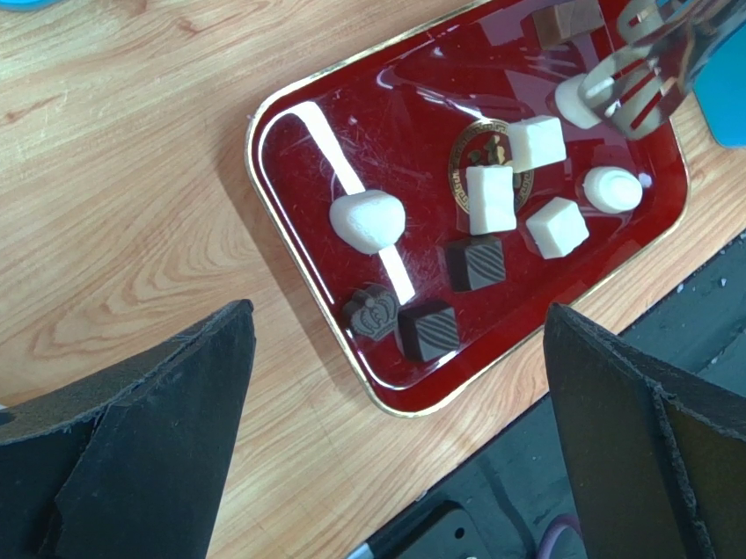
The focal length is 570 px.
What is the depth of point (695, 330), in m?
0.39
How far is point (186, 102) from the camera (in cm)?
24.2
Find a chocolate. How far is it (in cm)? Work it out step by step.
Position in the image: (477, 267)
Edges: (447, 268), (503, 258)
Size in the image = √((503 − 447)² + (268 − 258)²) = 57 px
Actual size ≈ 2.9 cm
Depth = focal length × actual size / size in the image = 570 × 2.9 / 57 = 29.0 cm
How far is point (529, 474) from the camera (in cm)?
33.5
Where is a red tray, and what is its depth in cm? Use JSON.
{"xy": [379, 125], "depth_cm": 27.8}
